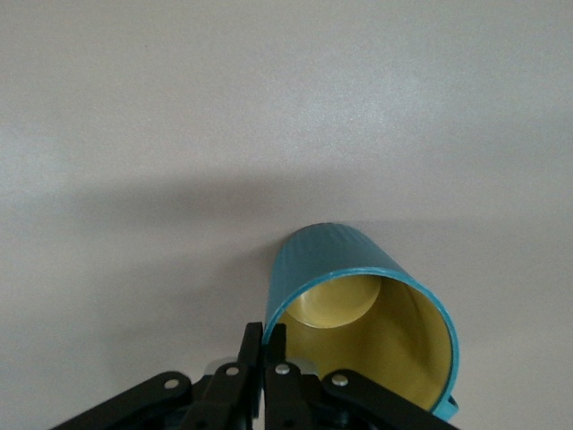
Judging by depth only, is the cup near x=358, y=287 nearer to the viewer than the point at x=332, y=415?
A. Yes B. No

B

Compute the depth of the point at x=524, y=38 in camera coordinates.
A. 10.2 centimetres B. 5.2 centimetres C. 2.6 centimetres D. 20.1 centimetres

D

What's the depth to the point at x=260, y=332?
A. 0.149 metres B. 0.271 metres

A

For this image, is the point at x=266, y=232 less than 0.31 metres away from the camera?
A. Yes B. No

A

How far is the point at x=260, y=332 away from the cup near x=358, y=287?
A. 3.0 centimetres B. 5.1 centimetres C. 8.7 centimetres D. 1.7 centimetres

C

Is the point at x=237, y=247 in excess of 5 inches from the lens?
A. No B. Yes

B

